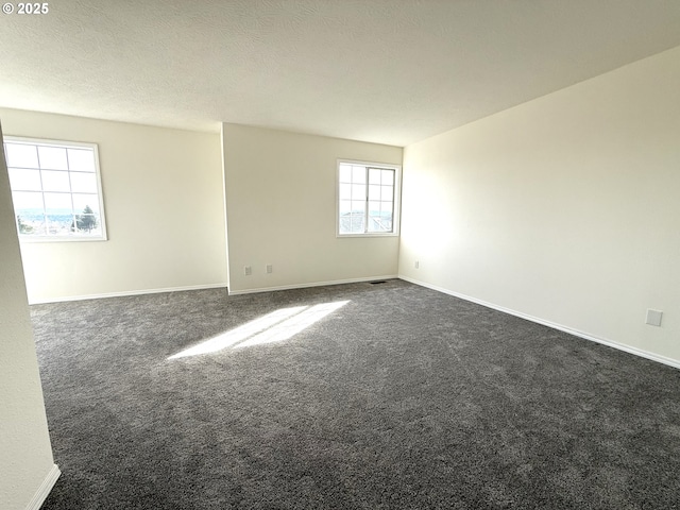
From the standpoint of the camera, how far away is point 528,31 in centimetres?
199

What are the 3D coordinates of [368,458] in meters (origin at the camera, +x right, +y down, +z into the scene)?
(0.14, 1.04, 1.46)

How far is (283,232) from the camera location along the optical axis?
4605 millimetres

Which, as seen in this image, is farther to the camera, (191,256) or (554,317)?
(191,256)

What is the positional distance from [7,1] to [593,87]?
451cm

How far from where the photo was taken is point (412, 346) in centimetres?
270

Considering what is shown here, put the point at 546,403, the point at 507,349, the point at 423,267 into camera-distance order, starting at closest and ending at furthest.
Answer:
1. the point at 546,403
2. the point at 507,349
3. the point at 423,267

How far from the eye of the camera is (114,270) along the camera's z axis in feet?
13.9

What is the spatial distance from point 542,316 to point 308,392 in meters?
2.83

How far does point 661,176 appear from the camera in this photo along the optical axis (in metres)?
2.37

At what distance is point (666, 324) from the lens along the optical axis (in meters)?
2.39

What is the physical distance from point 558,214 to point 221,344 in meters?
3.73

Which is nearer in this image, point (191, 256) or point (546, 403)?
point (546, 403)

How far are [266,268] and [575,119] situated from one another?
4.24 metres

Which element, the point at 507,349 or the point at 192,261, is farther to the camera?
the point at 192,261

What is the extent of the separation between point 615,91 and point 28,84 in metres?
5.58

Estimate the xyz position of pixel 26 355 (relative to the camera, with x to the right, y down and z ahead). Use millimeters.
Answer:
(-1332, 426, 1206)

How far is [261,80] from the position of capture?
2.71 meters

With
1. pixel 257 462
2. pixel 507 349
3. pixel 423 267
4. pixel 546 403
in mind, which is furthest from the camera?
pixel 423 267

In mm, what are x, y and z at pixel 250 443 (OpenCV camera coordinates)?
(-490, 1030, 1553)

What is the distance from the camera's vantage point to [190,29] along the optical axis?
1977 millimetres

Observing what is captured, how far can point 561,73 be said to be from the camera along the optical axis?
2.60 m

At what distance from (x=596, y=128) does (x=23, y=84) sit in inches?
220
